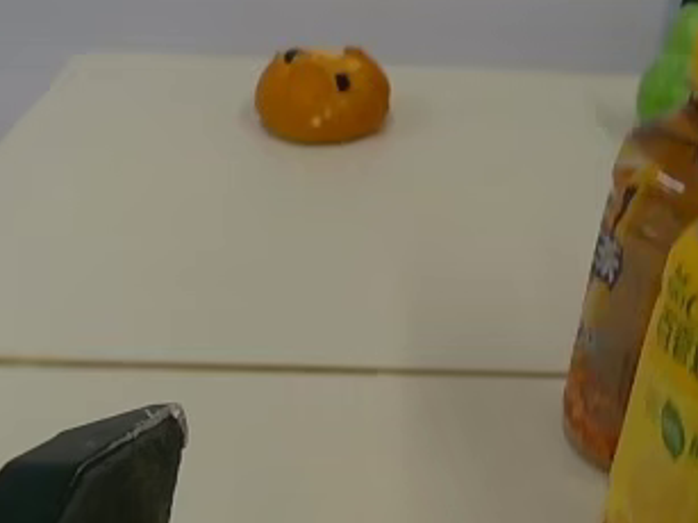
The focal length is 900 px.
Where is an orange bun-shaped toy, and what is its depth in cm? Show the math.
Location: (319, 96)
Edges: (255, 95), (389, 95)
Apparent size = 389 - 255 = 134 px
Actual size ≈ 8.2 cm
Depth = focal length × actual size / apparent size = 900 × 8.2 / 134 = 55.1 cm
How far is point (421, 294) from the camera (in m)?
0.407
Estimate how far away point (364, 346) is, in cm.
37.5
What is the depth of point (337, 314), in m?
0.392
